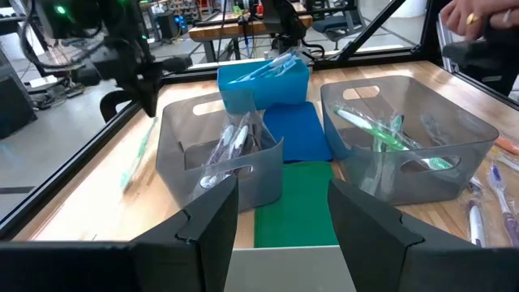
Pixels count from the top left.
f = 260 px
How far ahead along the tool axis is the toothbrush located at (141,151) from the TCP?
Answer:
about 33.4 cm
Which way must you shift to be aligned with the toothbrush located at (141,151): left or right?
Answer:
left
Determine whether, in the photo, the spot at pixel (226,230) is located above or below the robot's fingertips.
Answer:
below
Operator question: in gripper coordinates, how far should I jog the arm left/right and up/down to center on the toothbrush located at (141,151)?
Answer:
22.2 cm left, 10.5 cm down
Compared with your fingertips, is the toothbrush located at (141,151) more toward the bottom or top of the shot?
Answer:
top
